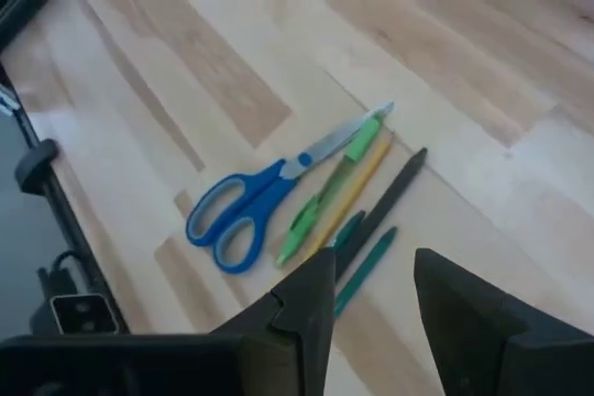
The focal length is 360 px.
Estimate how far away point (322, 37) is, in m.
0.31
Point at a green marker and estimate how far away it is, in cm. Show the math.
Position in the image: (312, 209)
Opposite edges: (276, 262), (378, 116)
Size in pixels = sqrt((378 - 276)**2 + (262 - 116)**2) = 178 px
Real size ~ 13.7 cm
Depth = focal length * real size / size in pixels = 360 * 13.7 / 178 = 27.7 cm
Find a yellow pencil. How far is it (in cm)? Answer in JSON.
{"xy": [349, 198], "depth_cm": 26.9}
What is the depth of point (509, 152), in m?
0.24
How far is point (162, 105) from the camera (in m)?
0.36
